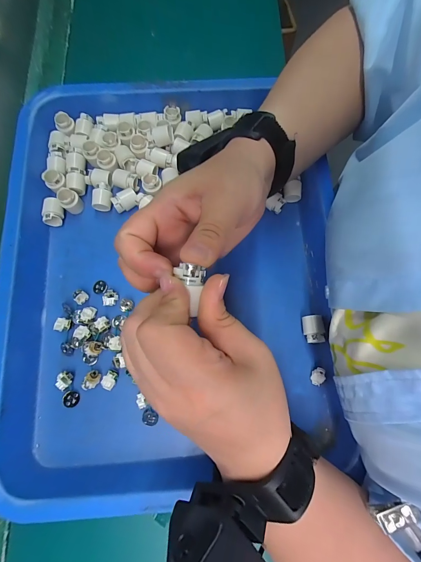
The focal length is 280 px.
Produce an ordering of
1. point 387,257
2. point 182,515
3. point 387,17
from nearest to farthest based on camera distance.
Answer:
point 182,515, point 387,257, point 387,17

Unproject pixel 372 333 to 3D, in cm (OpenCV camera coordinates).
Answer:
(10.5, 3.4, 18.1)

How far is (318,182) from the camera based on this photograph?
0.994 feet

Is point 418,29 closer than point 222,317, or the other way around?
point 222,317

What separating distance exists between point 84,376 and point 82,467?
0.081 metres

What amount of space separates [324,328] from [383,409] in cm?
11.7

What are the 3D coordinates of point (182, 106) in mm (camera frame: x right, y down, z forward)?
(-33, -212, 341)

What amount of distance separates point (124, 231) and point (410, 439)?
0.661 ft

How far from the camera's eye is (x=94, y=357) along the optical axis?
29.0cm

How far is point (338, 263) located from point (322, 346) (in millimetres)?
109

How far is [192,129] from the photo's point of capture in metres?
0.337

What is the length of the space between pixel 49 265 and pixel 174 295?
0.782 ft

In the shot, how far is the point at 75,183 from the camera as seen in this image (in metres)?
0.320

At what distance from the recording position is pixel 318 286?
29.3cm

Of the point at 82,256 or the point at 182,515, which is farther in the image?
the point at 82,256

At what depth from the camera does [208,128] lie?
1.107 ft

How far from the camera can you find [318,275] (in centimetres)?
29.5

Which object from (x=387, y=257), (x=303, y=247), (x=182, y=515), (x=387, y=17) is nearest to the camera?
(x=182, y=515)

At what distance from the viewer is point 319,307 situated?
293mm

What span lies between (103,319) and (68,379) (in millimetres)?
65

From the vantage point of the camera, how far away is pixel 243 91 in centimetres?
33.3

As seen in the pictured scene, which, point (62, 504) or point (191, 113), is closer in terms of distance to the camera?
point (62, 504)

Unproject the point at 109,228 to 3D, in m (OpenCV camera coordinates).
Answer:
(-0.116, -0.061, 0.327)
